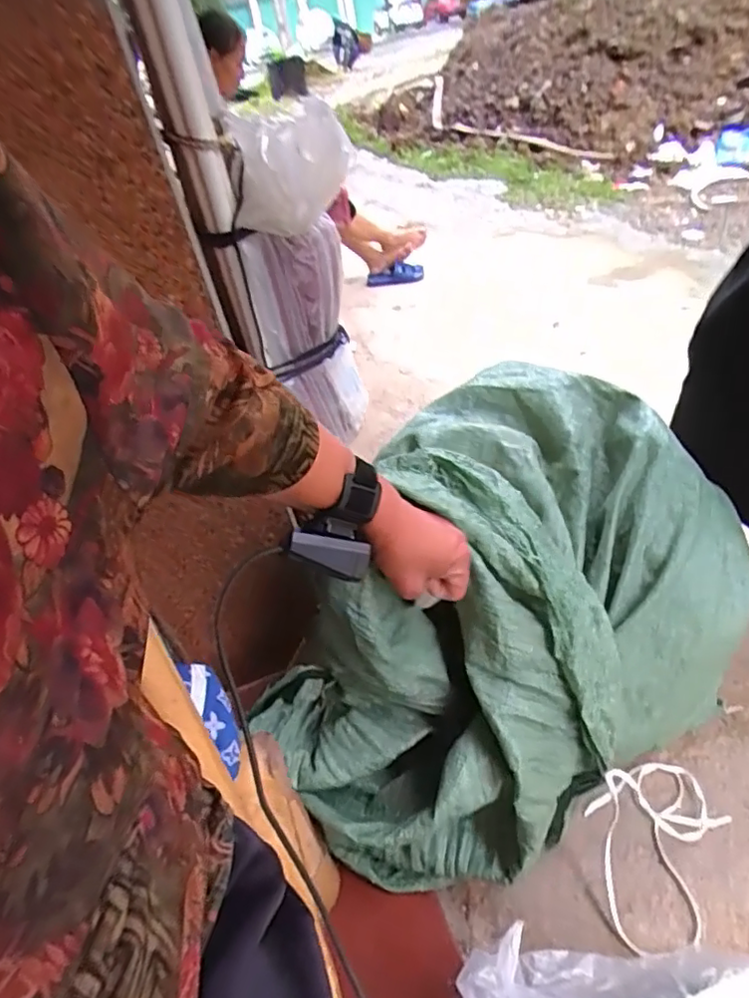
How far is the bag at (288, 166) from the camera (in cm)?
65.9
